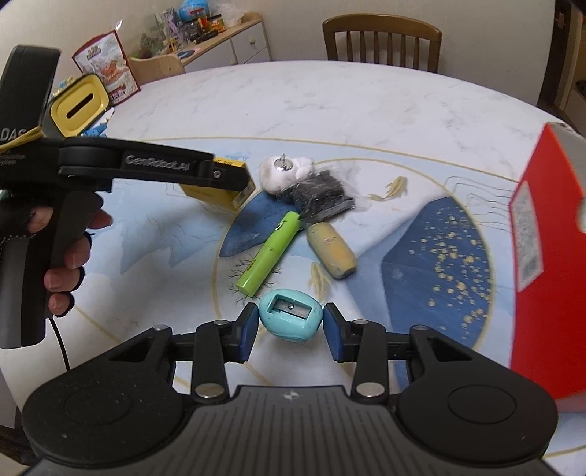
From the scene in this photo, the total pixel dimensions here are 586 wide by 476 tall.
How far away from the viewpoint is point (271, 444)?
39 millimetres

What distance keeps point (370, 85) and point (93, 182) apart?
43.7 cm

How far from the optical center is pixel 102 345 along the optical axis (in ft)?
0.682

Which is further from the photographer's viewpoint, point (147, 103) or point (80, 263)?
point (147, 103)

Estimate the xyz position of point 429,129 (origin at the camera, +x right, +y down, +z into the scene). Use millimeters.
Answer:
(183, -151, 305)

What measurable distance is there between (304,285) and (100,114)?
757mm

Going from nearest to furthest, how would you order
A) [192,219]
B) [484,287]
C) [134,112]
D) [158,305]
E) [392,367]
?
[392,367], [484,287], [158,305], [192,219], [134,112]

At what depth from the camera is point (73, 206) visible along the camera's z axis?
0.117m

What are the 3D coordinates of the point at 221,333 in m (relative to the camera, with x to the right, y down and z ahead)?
(-0.025, 0.033, 0.096)

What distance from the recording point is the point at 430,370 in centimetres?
5.8

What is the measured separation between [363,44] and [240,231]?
40.08 inches

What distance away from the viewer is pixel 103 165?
4.05 inches

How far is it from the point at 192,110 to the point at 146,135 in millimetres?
99

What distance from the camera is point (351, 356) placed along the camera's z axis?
0.095 meters

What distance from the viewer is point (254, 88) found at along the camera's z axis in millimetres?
447

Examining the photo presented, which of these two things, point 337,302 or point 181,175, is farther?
point 337,302

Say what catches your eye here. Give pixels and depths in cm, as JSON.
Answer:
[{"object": "tan tube", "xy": [332, 251], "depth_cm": 21.0}, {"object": "teal sharpener", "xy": [291, 319], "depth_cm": 13.6}, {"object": "green highlighter", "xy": [267, 255], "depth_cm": 22.1}]

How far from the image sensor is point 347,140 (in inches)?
12.29
